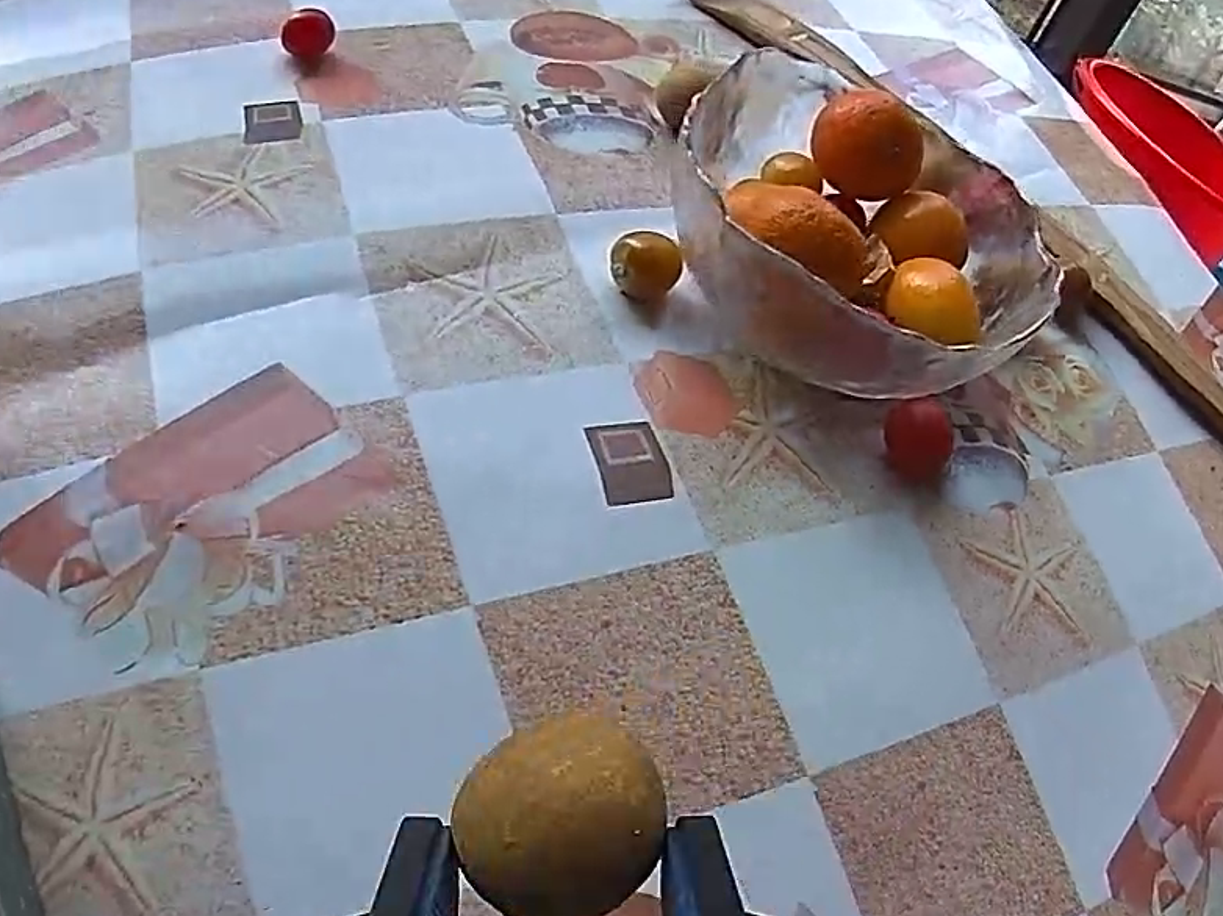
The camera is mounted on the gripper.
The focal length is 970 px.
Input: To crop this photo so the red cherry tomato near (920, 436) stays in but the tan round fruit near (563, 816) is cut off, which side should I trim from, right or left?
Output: left
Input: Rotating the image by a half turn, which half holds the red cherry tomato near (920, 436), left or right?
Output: left
